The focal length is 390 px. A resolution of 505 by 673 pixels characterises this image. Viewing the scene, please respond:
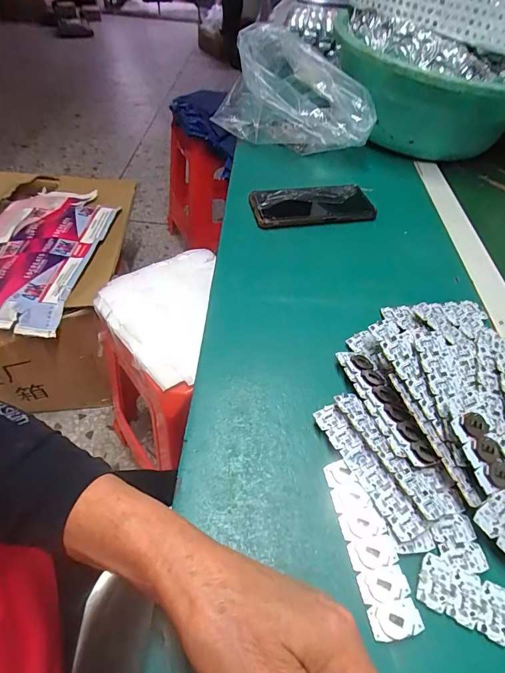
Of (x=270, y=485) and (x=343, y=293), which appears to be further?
(x=343, y=293)

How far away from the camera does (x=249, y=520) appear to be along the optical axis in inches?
10.50

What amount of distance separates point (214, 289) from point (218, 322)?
49 millimetres

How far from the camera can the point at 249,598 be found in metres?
0.167

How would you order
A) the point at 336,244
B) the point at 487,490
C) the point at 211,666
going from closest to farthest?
the point at 211,666, the point at 487,490, the point at 336,244

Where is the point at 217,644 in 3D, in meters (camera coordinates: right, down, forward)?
(-0.014, 0.123, 0.154)

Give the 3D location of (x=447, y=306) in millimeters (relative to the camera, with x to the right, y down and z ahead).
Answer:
(205, -31, 406)

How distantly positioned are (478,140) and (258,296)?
49.5 centimetres

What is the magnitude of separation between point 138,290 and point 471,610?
662mm

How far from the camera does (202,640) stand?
15.6 centimetres

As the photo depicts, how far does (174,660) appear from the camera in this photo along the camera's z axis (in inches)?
8.49

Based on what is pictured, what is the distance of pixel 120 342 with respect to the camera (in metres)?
0.690

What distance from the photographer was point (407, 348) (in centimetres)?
32.5

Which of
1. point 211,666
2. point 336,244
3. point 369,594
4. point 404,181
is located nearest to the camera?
point 211,666

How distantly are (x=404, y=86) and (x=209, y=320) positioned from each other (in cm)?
45.3

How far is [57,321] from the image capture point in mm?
883

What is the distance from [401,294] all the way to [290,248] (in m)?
0.140

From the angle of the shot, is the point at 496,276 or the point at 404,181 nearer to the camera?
the point at 496,276

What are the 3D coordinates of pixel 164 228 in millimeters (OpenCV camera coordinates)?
(-407, -504, 1793)

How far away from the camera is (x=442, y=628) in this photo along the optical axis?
230 millimetres

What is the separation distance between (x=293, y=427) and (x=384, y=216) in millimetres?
354

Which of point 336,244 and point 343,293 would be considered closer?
point 343,293

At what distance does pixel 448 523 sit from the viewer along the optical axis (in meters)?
0.267
